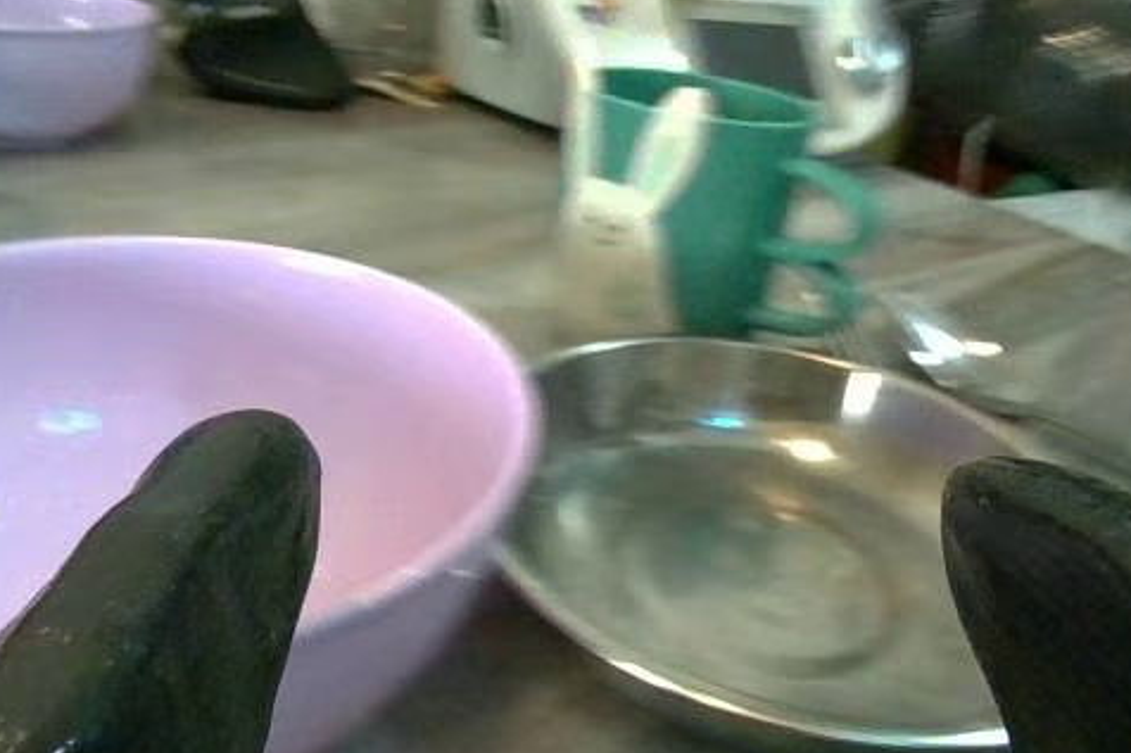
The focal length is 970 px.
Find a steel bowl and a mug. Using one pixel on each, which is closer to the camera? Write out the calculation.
Steel bowl: pixel (725, 526), depth: about 26.1 cm
Mug: pixel (687, 167), depth: about 29.0 cm
Depths: 26.1 < 29.0
Closer: steel bowl
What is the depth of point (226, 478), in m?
0.080
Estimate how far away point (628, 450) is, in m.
0.268
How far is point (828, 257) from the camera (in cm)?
30.2
